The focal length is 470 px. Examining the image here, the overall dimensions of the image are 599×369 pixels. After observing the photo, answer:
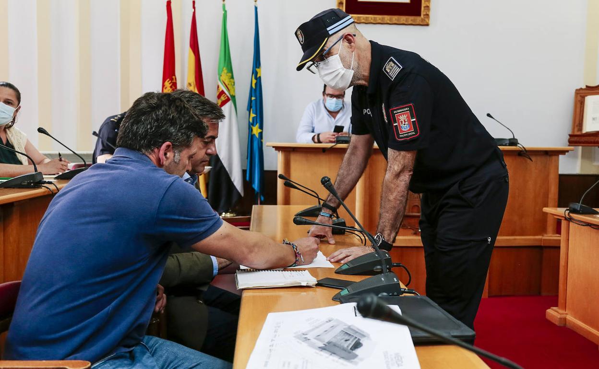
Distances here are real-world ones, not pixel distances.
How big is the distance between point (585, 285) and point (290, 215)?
1.67 metres

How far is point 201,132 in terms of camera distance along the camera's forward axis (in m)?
1.29

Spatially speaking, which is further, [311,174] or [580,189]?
[580,189]

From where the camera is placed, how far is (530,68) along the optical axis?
4.85 metres

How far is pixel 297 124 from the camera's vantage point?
478 cm

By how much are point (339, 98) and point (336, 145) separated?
1054 mm

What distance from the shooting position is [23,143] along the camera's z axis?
138 inches

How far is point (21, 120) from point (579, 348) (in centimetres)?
478

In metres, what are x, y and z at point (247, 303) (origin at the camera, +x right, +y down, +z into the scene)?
(-0.12, 0.27, 1.07)

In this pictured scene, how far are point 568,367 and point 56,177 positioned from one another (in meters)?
2.79

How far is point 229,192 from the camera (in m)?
4.48

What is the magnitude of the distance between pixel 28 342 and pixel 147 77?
3978 millimetres

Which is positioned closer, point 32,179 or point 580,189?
point 32,179

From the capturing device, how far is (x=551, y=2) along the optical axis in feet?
15.8

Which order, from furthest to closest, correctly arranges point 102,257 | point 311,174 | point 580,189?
point 580,189 > point 311,174 > point 102,257

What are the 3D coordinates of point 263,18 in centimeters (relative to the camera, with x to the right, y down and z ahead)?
(-36, -163, 465)

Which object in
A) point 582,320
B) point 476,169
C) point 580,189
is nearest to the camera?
point 476,169

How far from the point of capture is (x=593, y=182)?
16.0 feet

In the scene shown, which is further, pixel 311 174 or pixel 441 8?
pixel 441 8

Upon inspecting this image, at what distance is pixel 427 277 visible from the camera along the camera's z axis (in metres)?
1.73

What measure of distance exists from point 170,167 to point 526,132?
4.53 meters

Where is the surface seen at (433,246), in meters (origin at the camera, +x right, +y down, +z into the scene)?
(0.48, 0.22, 1.70)

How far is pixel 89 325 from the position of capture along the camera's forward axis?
102 cm
